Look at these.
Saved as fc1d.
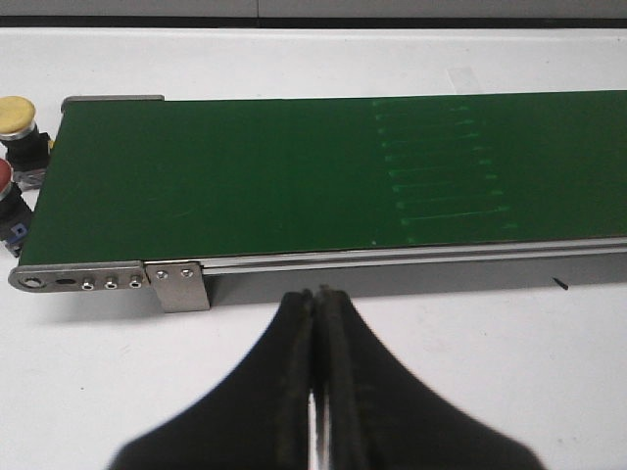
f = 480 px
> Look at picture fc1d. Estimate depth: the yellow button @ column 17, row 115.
36.3cm.
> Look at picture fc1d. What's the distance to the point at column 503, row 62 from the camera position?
56.0cm.
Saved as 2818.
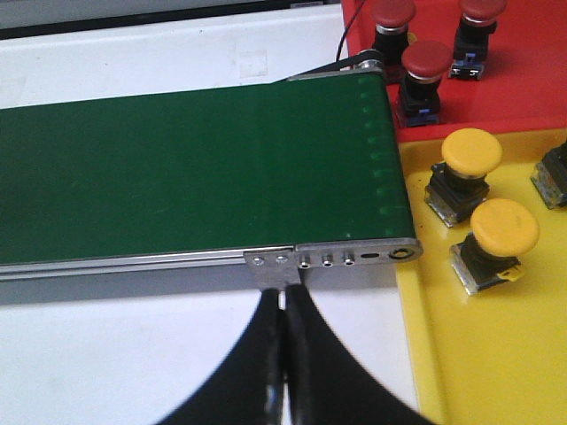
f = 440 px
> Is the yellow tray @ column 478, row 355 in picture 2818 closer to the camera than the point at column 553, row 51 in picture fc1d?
Yes.
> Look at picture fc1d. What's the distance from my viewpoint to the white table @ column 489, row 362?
35.1cm.
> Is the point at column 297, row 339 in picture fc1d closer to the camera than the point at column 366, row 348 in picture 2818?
Yes.
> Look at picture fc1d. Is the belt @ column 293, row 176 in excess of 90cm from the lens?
No.
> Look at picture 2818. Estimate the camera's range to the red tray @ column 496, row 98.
40.8cm.
